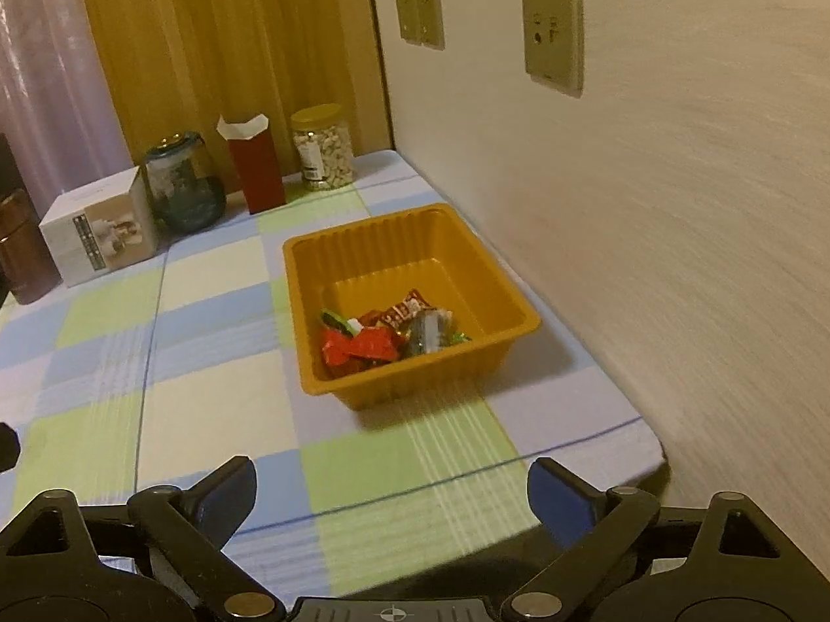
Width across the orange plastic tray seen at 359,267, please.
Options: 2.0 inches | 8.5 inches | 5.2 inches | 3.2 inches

8.5 inches

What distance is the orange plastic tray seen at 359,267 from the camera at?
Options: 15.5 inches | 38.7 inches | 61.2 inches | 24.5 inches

24.5 inches

